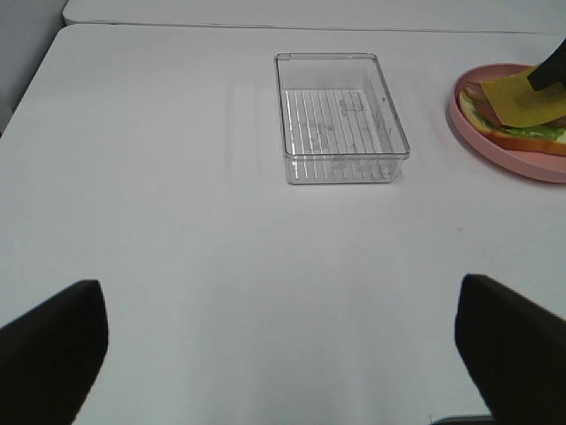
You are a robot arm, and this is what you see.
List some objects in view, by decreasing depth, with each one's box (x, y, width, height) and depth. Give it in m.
clear plastic basket: [275, 53, 134, 131], 0.553 m
sandwich: [458, 67, 108, 89], 0.523 m
pink plate: [449, 64, 117, 119], 0.481 m

